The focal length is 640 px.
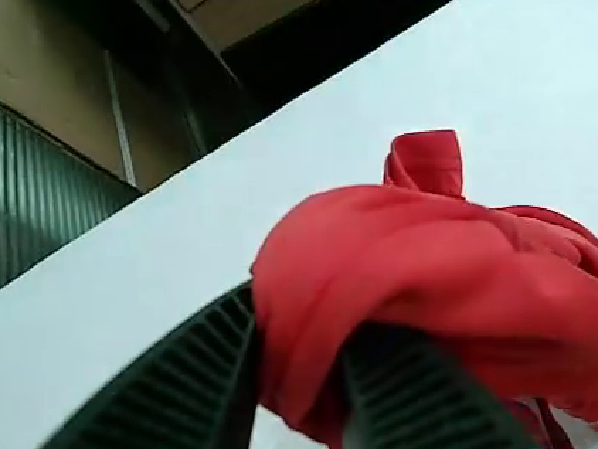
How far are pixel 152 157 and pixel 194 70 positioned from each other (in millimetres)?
531

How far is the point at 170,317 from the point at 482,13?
1.138ft

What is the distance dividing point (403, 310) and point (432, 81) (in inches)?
16.28

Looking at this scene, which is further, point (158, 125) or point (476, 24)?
point (158, 125)

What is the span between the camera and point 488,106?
460 millimetres

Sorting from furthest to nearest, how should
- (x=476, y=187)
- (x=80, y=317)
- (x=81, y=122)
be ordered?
(x=81, y=122) > (x=80, y=317) > (x=476, y=187)

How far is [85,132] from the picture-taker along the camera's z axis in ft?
4.327

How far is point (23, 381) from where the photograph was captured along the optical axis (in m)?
0.555

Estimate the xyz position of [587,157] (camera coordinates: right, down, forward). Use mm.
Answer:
(188, -43, 406)

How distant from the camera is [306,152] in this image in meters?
0.522

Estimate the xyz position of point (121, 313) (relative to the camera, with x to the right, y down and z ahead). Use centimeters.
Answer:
(-14.4, 7.2, 53.7)

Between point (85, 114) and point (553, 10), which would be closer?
point (553, 10)

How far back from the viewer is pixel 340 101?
529mm

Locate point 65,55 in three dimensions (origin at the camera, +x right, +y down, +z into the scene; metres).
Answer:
(-0.525, -0.381, 1.460)

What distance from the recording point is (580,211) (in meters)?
0.394

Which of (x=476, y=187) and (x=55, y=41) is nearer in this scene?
(x=476, y=187)

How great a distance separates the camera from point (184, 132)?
182.4 centimetres

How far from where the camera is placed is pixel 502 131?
445mm

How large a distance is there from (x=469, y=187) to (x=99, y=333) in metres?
0.318

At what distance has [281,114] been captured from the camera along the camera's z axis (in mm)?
555

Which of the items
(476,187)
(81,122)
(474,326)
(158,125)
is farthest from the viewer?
(158,125)

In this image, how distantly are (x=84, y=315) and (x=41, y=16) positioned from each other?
1137 millimetres

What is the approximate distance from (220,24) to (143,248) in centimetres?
91.0
